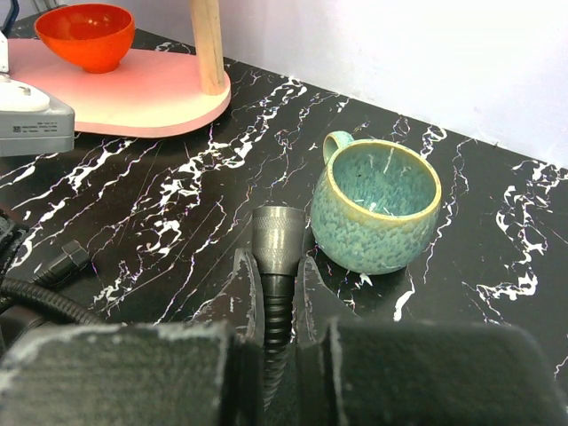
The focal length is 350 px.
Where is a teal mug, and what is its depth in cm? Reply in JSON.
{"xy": [377, 194], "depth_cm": 35.2}
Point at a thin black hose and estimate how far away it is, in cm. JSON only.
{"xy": [24, 292], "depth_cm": 26.4}
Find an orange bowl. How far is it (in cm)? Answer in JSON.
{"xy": [82, 43], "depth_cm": 39.6}
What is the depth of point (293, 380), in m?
0.255
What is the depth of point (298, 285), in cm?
10.8
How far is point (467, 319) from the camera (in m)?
0.294
